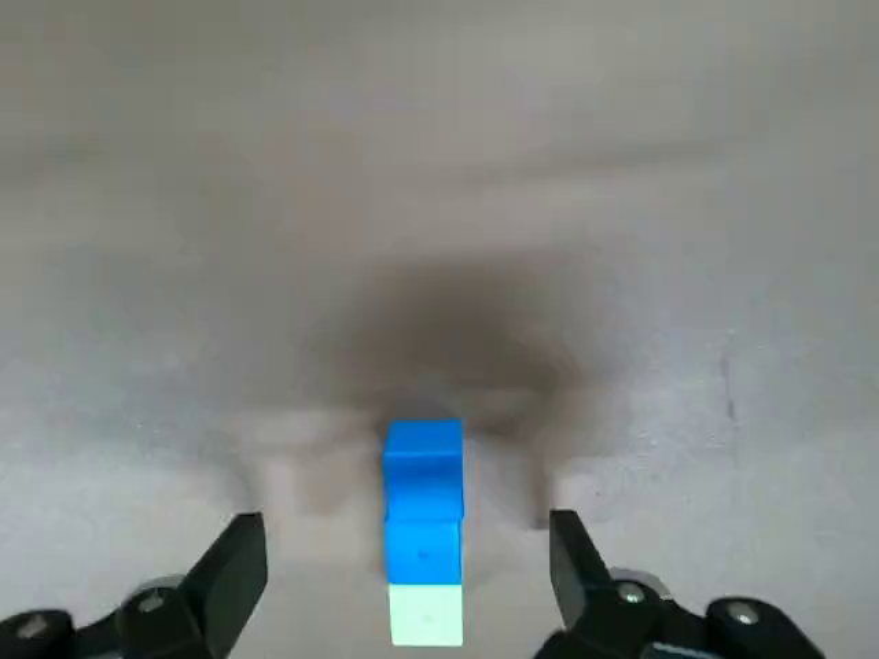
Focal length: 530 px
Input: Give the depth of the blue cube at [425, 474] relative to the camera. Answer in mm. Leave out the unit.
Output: 129
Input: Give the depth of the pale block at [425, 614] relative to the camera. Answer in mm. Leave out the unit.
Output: 137
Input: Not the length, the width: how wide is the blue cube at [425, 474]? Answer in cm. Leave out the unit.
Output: 1.9
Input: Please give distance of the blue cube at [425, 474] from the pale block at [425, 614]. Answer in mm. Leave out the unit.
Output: 39
